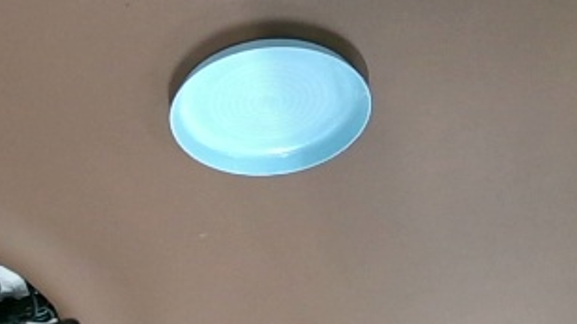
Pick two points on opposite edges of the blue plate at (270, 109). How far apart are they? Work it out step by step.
Physical span ≈ 18.9 cm
Opposite edges: (171, 107), (371, 107)
Span in pixels = 371 - 171 = 200 px
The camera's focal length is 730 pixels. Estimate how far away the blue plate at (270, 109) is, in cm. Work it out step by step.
Depth = focal length · physical span / span in pixels = 730 · 18.9 / 200 = 69.0 cm
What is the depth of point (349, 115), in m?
0.701
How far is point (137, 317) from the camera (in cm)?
107.1
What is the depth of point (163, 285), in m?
0.991
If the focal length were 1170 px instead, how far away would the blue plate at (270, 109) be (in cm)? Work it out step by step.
Depth = focal length · physical span / span in pixels = 1170 · 18.9 / 200 = 110.6 cm
